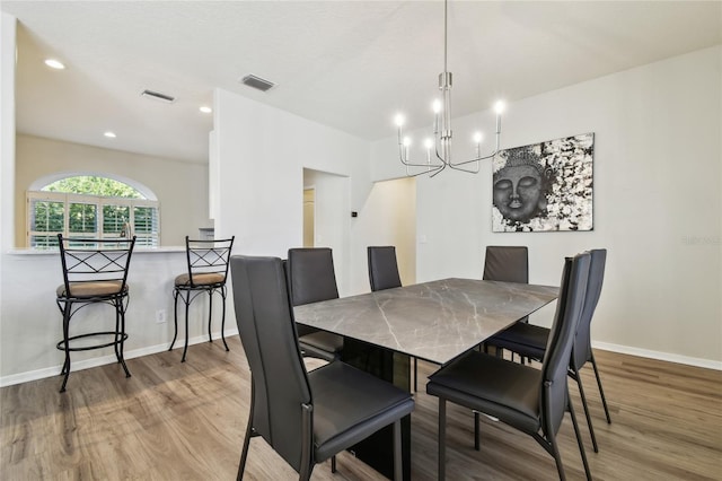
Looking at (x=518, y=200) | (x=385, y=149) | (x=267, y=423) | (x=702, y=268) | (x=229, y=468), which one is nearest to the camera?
(x=267, y=423)

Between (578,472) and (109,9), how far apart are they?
12.8 feet

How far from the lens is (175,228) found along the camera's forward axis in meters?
6.49

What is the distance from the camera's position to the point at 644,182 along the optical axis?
296cm

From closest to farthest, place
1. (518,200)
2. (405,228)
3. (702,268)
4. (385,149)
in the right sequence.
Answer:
(702,268), (518,200), (385,149), (405,228)

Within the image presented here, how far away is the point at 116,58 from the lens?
2797 millimetres

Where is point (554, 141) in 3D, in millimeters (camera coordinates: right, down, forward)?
(2087, -1065, 3426)

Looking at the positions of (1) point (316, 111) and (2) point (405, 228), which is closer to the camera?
(1) point (316, 111)

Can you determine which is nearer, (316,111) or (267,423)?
(267,423)

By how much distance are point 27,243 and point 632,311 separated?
27.1 feet

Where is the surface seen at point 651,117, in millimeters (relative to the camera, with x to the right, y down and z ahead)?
(2687, -1132, 2938)

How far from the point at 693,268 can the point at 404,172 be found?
3.34 meters

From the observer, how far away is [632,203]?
3020 millimetres

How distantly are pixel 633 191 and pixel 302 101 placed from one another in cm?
353

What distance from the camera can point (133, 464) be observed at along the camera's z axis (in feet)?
5.09

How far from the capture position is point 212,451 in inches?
64.7

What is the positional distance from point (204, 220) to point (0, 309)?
4.80 meters

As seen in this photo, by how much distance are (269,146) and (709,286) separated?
14.7ft

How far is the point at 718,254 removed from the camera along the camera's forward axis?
2.66m

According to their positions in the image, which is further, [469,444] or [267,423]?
[469,444]

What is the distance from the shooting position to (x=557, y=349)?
3.65ft

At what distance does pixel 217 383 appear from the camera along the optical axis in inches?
95.0

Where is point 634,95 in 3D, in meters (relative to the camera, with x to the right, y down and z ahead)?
(2.59, -1.37, 3.00)
